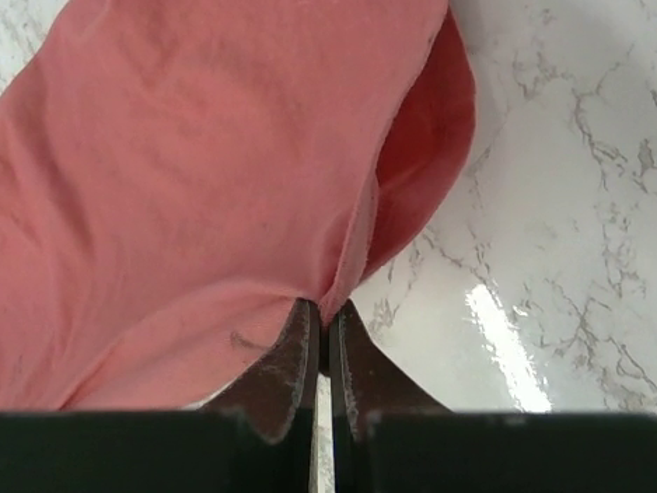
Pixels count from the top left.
Of the two, pixel [37, 297] and pixel [528, 161], which is closest to the camera? Answer: pixel [528, 161]
How far away from the viewer does pixel [13, 31] sit, in inches? Answer: 19.7
Which one is less deep in the scene, pixel [300, 383] or pixel [93, 168]? Answer: pixel [300, 383]
Which is the more faraway one, pixel [324, 48] or pixel [554, 299]? Answer: pixel [324, 48]
What's the straight distance from pixel [554, 299] over to pixel [13, 31], in inches? Answer: 20.6
Pixel [300, 383] and pixel [37, 297]: distance, in inches? Answer: 19.0
Say how far pixel [93, 168] is from pixel [528, 161]. Give it in inches. Answer: 12.8
